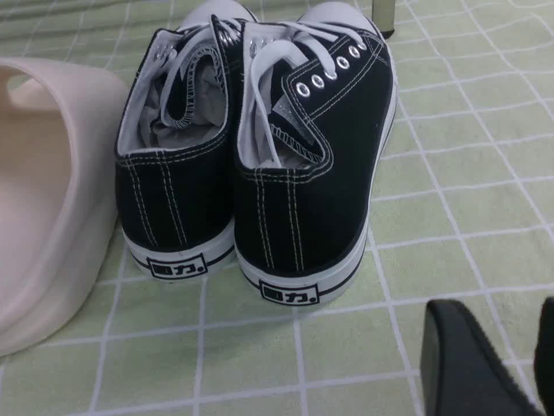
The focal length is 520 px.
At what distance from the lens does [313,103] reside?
0.805 feet

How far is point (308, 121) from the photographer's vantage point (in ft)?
0.79

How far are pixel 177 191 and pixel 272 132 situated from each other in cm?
5.4

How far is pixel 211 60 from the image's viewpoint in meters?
0.27

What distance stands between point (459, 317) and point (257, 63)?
0.17m

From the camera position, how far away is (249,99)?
0.788ft

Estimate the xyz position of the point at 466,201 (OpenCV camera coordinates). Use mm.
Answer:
(117, -4, 323)

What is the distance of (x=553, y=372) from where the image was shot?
4.41 inches

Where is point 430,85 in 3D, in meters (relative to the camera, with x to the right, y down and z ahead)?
(0.125, -0.099, 0.426)

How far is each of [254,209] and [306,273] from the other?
0.141 feet

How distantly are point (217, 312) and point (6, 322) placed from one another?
0.10m

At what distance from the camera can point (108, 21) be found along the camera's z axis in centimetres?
59.4

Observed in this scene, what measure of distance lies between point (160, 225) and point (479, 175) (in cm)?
20.6

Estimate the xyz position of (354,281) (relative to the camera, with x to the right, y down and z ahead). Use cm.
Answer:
(4.2, 4.0, 28.7)

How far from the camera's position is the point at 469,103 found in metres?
0.40

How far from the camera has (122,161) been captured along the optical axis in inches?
9.83

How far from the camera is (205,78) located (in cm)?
27.5

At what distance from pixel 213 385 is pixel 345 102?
151mm
